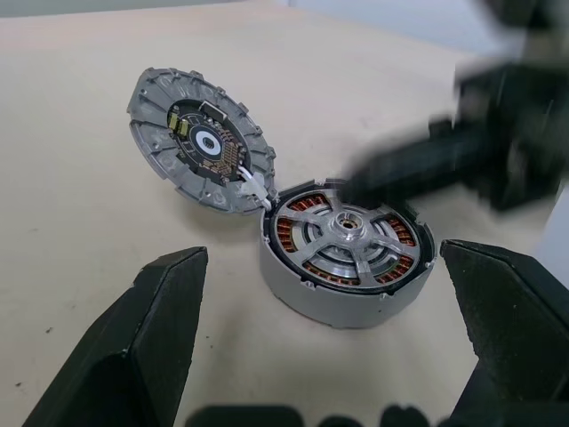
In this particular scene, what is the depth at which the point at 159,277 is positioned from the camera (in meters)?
0.074

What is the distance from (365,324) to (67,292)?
0.456 ft

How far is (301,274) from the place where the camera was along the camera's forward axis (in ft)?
0.523

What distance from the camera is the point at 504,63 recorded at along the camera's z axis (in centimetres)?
14.4

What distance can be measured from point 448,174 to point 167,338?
0.428ft

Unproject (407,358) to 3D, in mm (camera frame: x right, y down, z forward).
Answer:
(54, 64, 156)

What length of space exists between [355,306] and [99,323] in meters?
0.109

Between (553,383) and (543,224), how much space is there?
223 mm

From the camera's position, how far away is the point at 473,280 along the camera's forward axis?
88 millimetres

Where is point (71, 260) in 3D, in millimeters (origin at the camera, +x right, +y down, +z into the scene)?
(-107, 22, 174)

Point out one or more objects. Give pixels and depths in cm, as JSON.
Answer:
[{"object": "motor housing", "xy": [348, 253], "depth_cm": 17.0}, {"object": "lid", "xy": [200, 141], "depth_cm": 17.9}, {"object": "spoked rotor", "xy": [351, 237], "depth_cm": 17.7}]

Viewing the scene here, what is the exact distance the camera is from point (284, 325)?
162mm

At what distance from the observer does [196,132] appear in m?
0.181

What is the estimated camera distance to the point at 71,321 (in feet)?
0.492

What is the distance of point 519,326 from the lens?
0.070m

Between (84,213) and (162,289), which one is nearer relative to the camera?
(162,289)

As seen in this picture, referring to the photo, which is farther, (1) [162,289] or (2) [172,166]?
(2) [172,166]

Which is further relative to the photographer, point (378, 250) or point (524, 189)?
point (378, 250)
